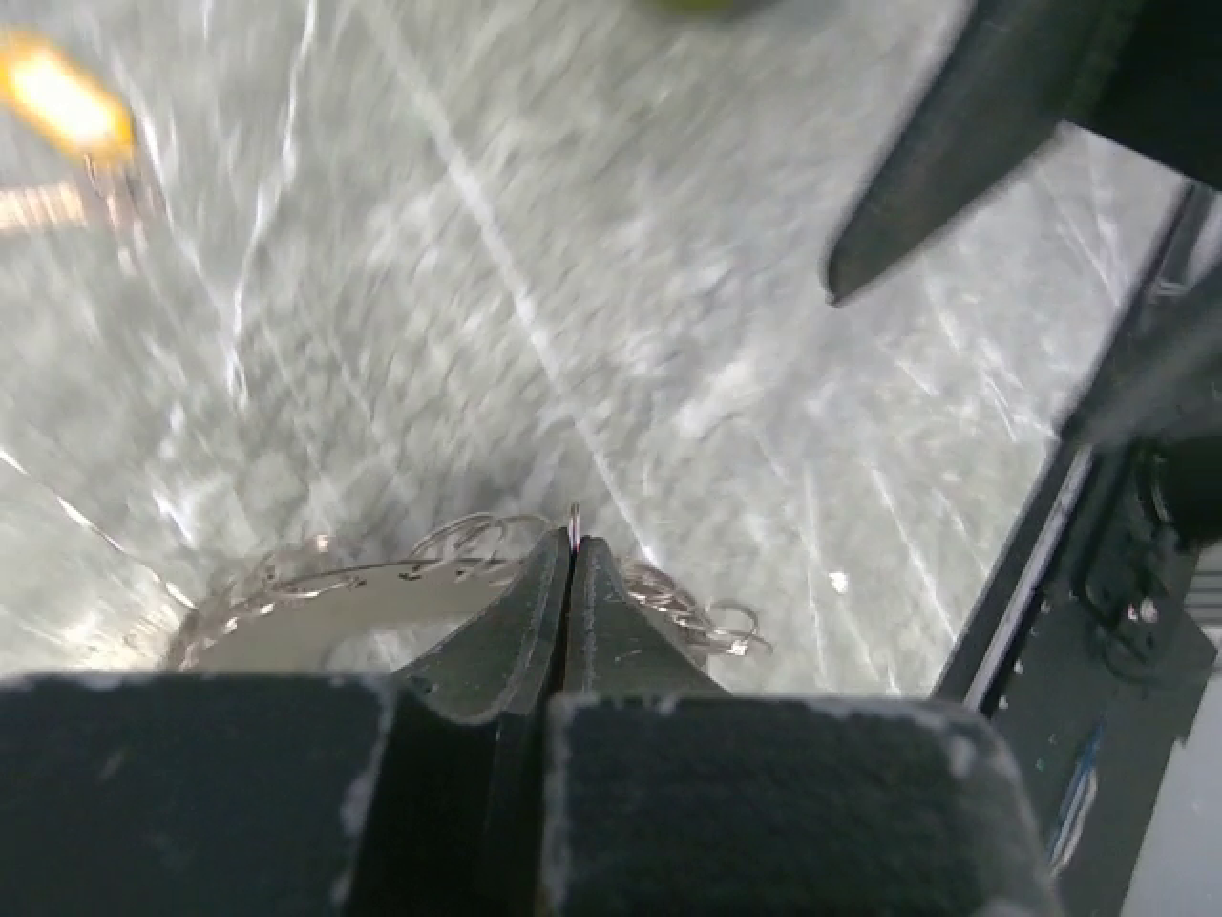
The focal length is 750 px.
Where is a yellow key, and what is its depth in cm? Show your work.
Location: (48, 90)
Edge pixels: (38, 130), (85, 72)
Size in pixels = √((85 - 38)² + (130 - 72)²) = 75 px
Real size ≈ 2.6 cm
Depth = focal length · real size / size in pixels = 750 · 2.6 / 75 = 26.0 cm
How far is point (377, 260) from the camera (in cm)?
28.2
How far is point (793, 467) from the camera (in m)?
0.340
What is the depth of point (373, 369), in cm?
27.4
